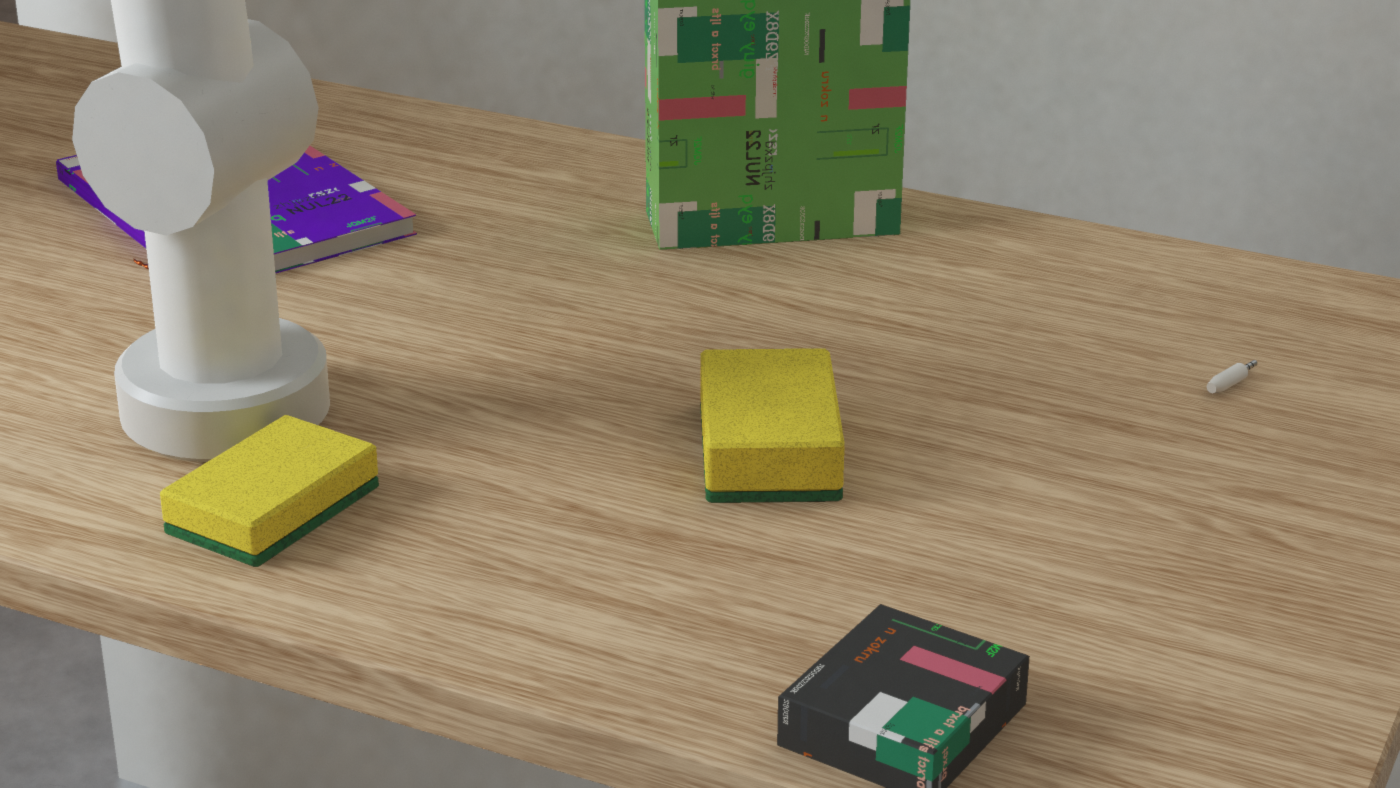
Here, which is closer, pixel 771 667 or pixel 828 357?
pixel 771 667

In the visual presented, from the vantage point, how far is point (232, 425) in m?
1.24

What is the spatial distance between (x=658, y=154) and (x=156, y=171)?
358 mm

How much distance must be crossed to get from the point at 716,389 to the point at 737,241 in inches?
9.84

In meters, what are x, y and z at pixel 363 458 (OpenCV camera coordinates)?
(-0.165, 0.032, 1.211)

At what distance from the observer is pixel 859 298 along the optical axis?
4.663 feet

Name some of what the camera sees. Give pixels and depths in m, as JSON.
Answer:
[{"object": "sponge", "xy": [770, 426], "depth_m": 1.216}, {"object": "box", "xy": [903, 701], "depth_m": 1.022}]

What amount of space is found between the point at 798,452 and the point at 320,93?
0.64 m

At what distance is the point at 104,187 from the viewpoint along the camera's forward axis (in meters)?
1.20

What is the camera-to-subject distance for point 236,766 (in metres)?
2.38

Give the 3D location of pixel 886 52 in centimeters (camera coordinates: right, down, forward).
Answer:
(10.9, -19.9, 144.2)

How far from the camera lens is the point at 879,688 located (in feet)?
3.38

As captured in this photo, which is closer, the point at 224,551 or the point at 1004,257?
the point at 224,551

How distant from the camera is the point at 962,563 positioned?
1.17 m

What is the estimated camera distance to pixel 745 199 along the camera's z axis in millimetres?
1472

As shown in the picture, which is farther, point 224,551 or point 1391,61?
point 1391,61

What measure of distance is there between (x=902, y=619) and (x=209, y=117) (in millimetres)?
404

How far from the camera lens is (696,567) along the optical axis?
116.4cm
